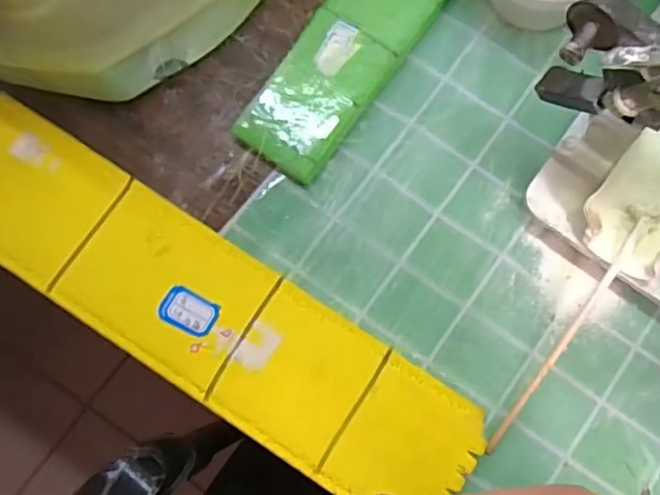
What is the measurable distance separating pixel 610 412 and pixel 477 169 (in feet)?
0.547

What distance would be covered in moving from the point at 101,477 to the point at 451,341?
0.756 feet

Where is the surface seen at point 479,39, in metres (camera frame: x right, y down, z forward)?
(0.100, -0.136, 0.385)

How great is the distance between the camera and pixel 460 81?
1.247ft

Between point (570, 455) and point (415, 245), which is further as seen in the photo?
point (415, 245)

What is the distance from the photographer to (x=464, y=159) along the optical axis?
1.194 feet

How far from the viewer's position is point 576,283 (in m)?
0.333

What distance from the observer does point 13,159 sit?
0.384 m

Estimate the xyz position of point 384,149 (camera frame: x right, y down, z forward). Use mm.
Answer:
(36, -60, 371)

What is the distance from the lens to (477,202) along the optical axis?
356 mm

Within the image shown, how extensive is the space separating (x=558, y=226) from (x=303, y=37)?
0.195 m

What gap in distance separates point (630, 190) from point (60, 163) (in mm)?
334

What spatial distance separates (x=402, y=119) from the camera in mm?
376

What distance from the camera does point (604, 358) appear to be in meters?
0.321

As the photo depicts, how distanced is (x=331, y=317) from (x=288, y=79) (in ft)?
0.486

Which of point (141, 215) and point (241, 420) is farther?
point (141, 215)

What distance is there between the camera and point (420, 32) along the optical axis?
1.257ft

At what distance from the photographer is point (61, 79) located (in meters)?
0.375

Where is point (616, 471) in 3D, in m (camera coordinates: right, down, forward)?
(0.162, 0.127, 0.303)

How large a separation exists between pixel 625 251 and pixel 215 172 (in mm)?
248

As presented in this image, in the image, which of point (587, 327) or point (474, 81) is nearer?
point (587, 327)
